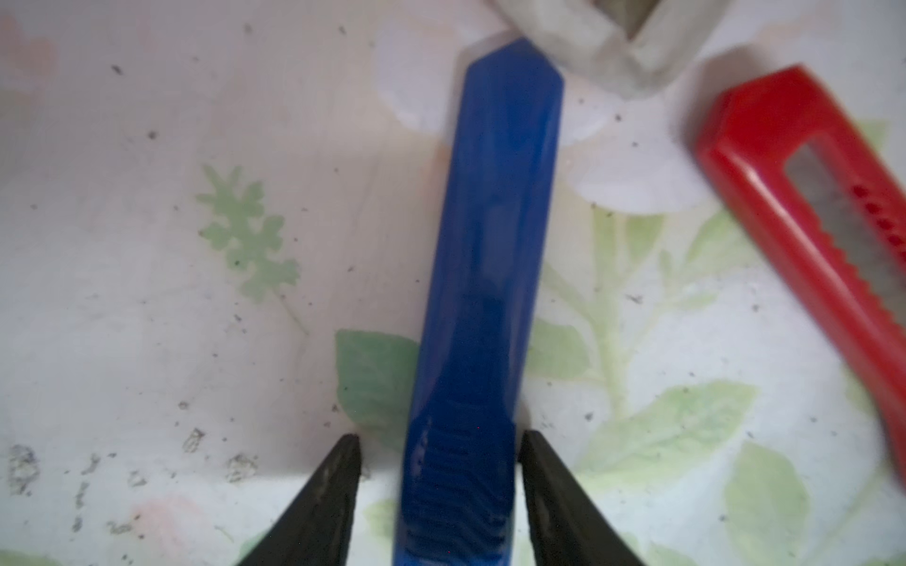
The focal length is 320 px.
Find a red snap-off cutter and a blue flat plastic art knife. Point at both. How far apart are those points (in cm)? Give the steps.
Red snap-off cutter: pixel (794, 196), depth ≈ 6.9 cm
Blue flat plastic art knife: pixel (485, 274), depth ≈ 7.7 cm
Offset across the image ≈ 6.8 cm
Depth offset = 7.7 − 6.9 = 0.8 cm
Total distance = √(offset across the image² + depth offset²) = √(6.8² + 0.8²) = 6.8 cm
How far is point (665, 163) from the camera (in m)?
0.08
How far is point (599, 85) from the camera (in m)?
0.08
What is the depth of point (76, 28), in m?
0.07
